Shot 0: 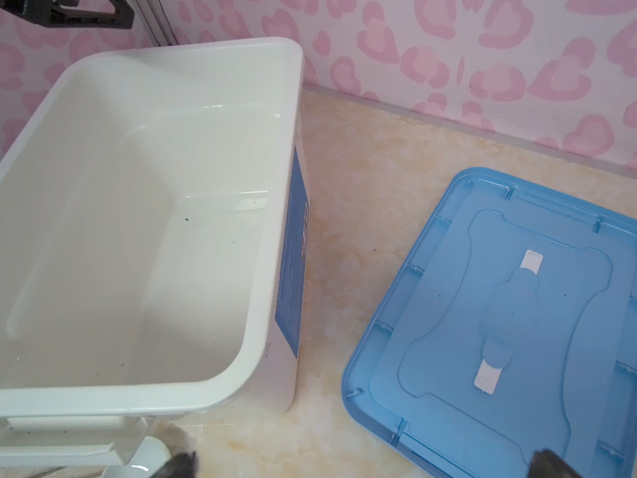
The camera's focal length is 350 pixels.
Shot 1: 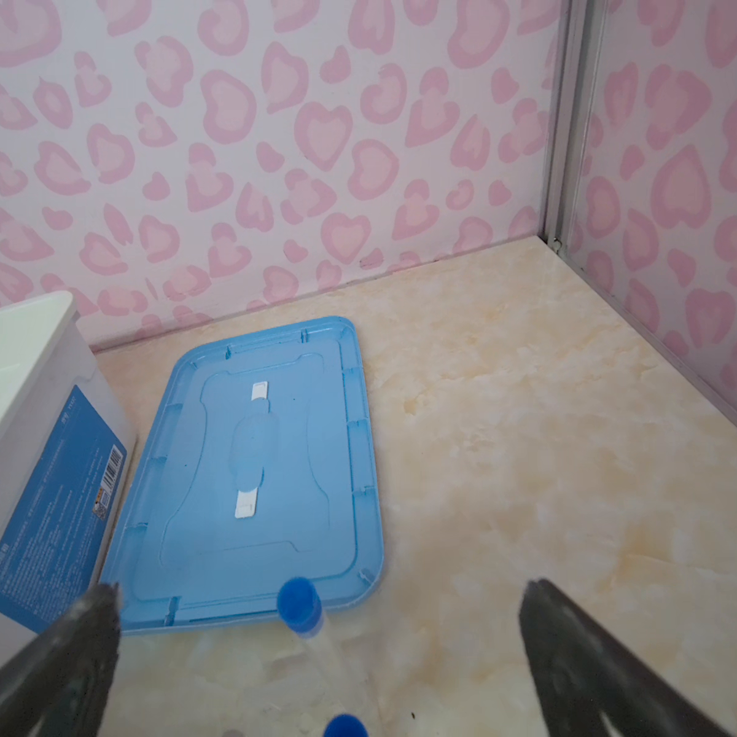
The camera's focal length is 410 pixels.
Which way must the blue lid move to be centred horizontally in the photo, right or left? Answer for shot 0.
Left
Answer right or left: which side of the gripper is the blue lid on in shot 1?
Left
